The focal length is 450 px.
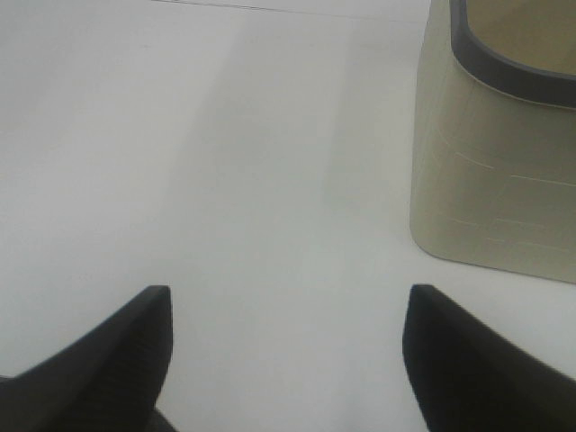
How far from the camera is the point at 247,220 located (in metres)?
0.43

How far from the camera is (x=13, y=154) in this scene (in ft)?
1.58

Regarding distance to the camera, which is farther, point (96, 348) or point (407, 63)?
point (407, 63)

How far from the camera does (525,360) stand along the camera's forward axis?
8.3 cm

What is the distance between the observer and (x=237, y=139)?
19.71 inches

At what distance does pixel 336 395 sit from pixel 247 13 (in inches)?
21.47

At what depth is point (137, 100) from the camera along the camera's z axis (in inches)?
21.27

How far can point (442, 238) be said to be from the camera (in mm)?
380

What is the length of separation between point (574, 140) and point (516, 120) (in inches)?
1.46

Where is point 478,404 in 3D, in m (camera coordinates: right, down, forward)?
(0.034, 0.037, 0.082)

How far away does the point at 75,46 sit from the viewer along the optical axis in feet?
1.99

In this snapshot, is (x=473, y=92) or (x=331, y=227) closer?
(x=473, y=92)

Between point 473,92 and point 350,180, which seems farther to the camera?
point 350,180

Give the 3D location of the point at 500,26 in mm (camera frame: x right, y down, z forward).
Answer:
(230, -188, 491)

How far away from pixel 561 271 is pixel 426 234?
112mm

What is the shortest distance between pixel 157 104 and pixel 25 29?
0.849 feet

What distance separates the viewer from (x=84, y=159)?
477 mm

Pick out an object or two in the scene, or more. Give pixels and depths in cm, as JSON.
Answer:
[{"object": "bare white table", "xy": [180, 162], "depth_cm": 47.8}]
